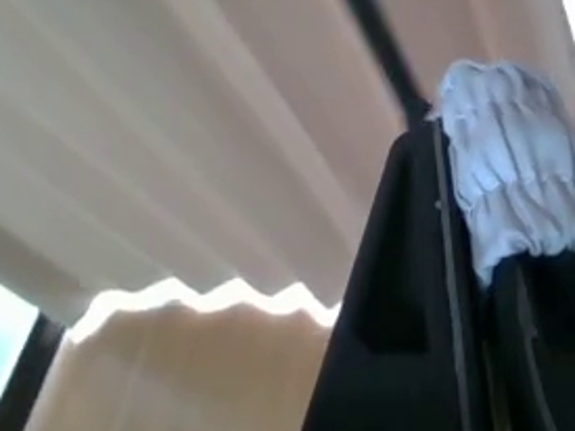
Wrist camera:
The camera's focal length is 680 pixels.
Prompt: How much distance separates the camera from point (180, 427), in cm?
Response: 150.3 centimetres

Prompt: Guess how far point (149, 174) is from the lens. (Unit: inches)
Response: 47.2 inches

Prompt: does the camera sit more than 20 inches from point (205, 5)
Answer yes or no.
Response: Yes

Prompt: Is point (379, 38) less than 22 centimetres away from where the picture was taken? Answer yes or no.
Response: No

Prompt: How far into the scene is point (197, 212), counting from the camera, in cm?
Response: 126.2 centimetres

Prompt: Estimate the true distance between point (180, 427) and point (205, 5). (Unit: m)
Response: 0.972 metres

